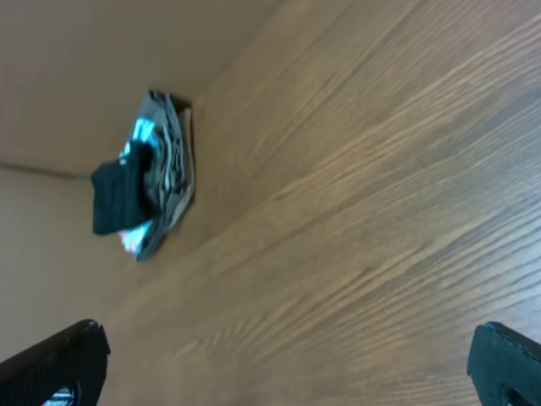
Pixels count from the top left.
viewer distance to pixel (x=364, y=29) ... 52.8 cm
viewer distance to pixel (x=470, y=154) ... 36.9 cm
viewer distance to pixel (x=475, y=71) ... 38.4 cm
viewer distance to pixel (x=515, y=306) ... 31.0 cm
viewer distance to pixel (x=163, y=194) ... 77.1 cm
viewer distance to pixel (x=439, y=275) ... 36.6 cm
